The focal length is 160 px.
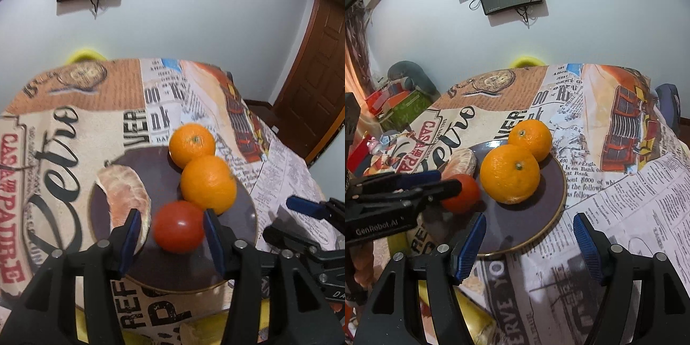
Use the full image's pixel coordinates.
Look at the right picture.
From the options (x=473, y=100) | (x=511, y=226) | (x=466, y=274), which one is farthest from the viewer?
(x=473, y=100)

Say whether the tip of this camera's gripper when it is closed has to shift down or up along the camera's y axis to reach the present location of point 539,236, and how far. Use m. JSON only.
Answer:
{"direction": "down", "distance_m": 0.027}

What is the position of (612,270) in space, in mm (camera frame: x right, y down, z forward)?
(43, 45, 56)

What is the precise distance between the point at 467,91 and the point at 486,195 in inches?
14.03

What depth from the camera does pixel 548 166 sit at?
21.1 cm

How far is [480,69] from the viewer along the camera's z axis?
1.101 meters

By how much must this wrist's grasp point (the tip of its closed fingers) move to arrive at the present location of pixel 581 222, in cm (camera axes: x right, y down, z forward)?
(3.0, -0.7, -3.2)

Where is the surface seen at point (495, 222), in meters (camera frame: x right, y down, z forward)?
(-0.025, 0.056, 0.176)

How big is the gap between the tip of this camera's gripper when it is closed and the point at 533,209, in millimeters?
46

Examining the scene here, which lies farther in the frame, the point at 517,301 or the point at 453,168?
the point at 453,168

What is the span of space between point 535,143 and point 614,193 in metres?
0.113

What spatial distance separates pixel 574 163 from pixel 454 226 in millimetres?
172

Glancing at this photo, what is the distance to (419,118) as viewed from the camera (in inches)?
15.23

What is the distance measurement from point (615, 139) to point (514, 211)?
0.602ft

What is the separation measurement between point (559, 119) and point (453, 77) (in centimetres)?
133.5

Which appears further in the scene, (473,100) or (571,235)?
(473,100)

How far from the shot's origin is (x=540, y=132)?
0.675ft

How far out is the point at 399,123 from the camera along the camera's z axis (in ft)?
3.582

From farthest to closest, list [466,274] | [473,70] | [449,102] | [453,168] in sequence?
[473,70] → [449,102] → [453,168] → [466,274]

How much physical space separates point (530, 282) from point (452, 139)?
300 mm

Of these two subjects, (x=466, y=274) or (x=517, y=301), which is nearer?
(x=466, y=274)

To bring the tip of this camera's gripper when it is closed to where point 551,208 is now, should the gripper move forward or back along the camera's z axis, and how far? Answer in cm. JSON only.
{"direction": "forward", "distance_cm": 3.7}

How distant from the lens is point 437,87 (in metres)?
1.284

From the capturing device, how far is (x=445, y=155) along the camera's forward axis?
30.3 cm

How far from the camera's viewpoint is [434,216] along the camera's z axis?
0.182m

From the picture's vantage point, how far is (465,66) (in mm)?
1096

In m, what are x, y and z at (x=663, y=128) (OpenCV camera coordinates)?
(0.272, -0.087, 0.210)
